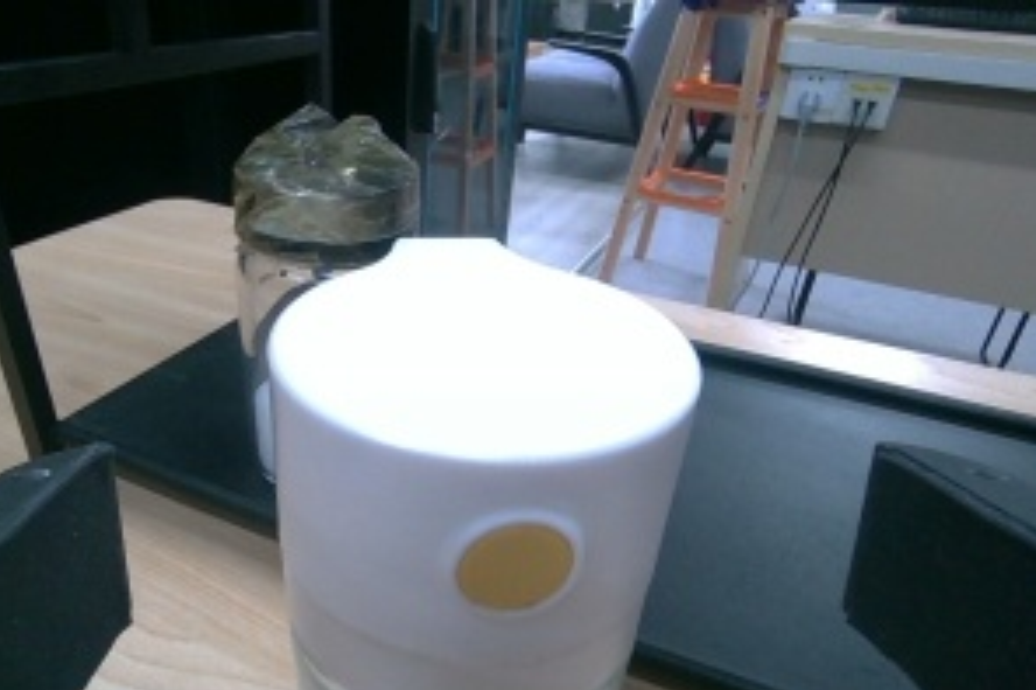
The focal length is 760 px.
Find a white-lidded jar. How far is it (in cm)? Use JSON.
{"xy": [481, 527], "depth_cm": 8.7}
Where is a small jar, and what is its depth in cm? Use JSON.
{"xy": [320, 229], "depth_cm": 21.0}
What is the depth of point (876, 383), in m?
0.331
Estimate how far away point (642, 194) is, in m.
2.046
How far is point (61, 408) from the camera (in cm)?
32.5
